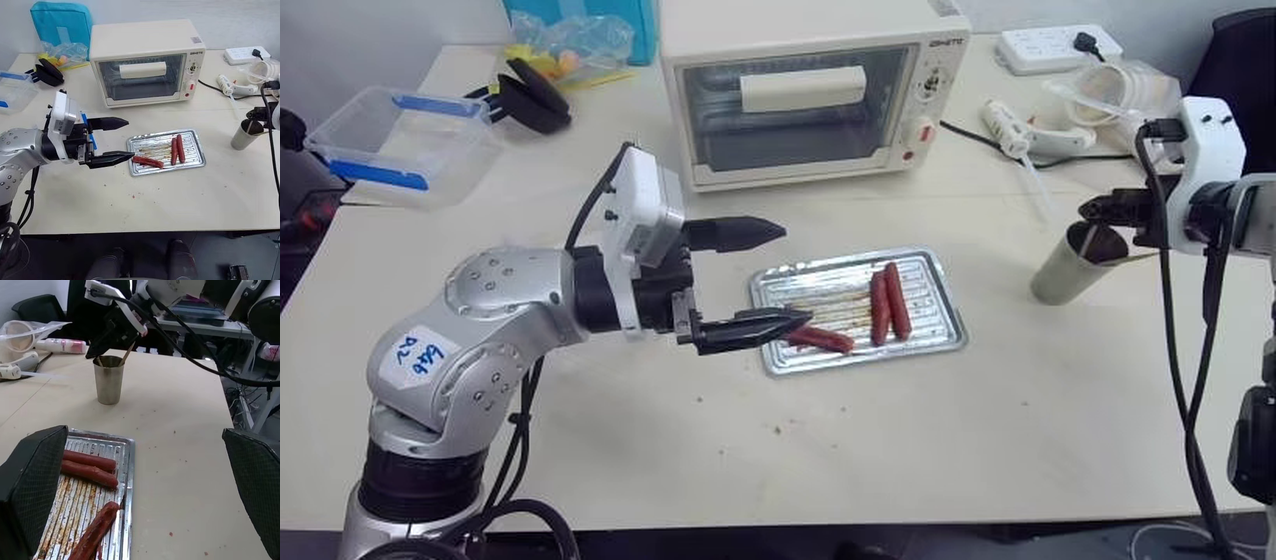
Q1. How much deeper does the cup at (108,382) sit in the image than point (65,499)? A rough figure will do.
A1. Something like 6 inches.

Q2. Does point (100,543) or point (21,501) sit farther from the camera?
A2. Point (100,543) is the farther one.

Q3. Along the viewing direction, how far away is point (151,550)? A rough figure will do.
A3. I'd estimate 9 inches.

